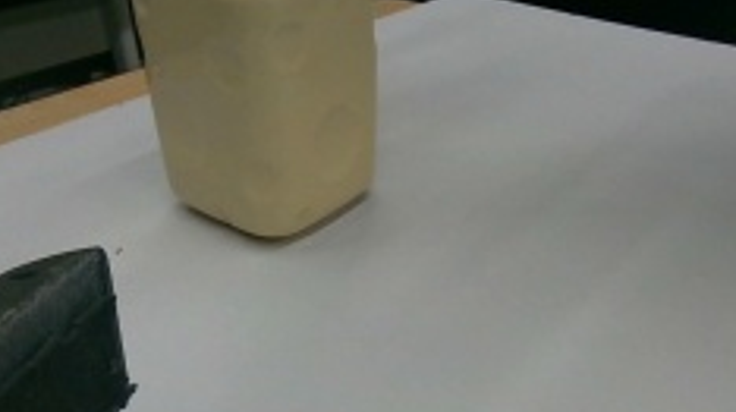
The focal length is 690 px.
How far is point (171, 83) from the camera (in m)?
0.286
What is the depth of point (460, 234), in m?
0.327
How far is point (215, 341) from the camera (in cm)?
25.9
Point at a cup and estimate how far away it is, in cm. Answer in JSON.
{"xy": [259, 99], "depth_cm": 26.6}
